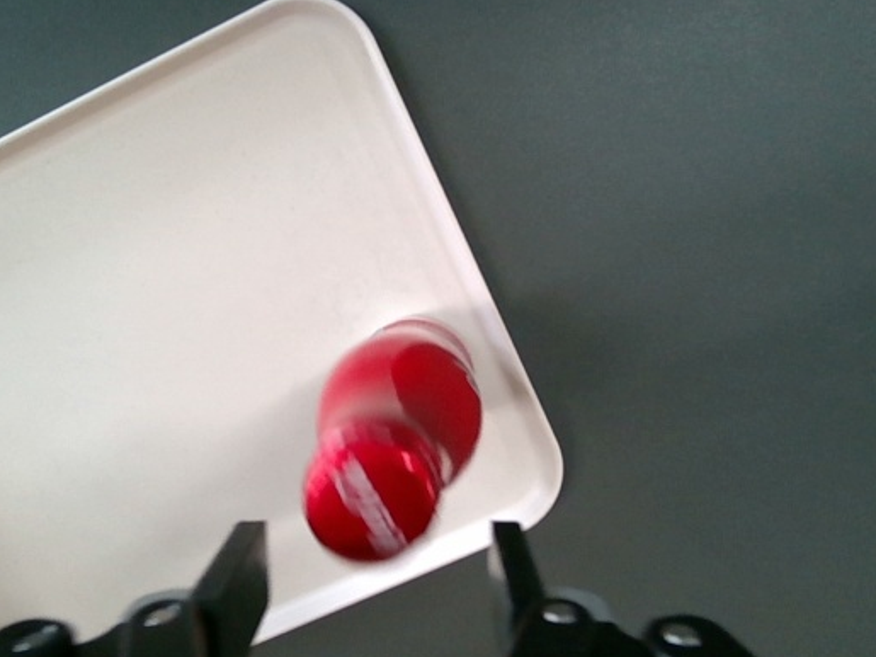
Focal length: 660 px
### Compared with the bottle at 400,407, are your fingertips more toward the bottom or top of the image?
bottom

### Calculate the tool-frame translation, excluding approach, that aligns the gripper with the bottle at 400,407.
0.7 centimeters right and 2.9 centimeters up

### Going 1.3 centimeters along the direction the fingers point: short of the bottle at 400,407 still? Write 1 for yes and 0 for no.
1

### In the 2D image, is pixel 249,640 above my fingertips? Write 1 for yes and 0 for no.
0

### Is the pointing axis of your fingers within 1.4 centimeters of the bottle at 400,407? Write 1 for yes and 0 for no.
0

